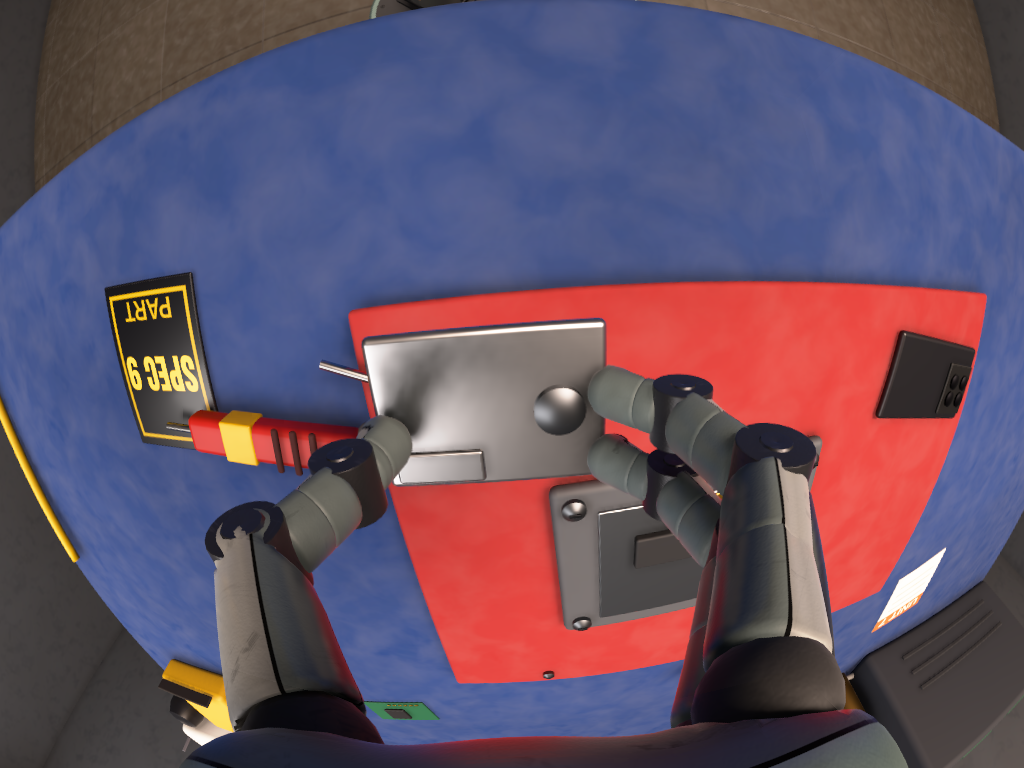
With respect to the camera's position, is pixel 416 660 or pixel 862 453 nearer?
pixel 862 453

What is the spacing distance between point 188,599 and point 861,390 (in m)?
0.722

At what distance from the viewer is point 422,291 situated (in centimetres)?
23.1

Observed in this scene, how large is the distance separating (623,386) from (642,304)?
128 mm

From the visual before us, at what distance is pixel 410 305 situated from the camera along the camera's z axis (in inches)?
8.75

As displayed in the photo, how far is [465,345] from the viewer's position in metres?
0.122

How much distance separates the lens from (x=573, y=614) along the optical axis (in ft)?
1.000

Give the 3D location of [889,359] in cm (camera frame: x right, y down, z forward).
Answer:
(29.6, -1.9, 23.5)

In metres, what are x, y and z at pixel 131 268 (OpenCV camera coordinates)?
(-0.285, -0.087, 0.215)

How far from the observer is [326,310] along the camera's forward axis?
23.4 cm

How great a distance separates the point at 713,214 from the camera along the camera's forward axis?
0.214 meters

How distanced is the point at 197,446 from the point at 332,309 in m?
0.152

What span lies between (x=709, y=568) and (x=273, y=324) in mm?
263

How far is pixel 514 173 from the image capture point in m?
0.207

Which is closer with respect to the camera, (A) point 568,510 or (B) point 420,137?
(B) point 420,137

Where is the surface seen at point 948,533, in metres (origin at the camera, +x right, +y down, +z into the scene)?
(0.656, 0.225, 0.354)

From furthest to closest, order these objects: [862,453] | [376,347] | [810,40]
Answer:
[862,453], [810,40], [376,347]

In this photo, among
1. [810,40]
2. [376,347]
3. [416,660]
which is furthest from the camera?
[416,660]

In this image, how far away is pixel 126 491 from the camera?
11.62 inches

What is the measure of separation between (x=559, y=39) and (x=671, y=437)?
21.8 centimetres

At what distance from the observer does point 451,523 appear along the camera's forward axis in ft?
0.916

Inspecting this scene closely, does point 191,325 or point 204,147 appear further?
point 191,325

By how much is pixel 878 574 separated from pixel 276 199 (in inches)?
27.75
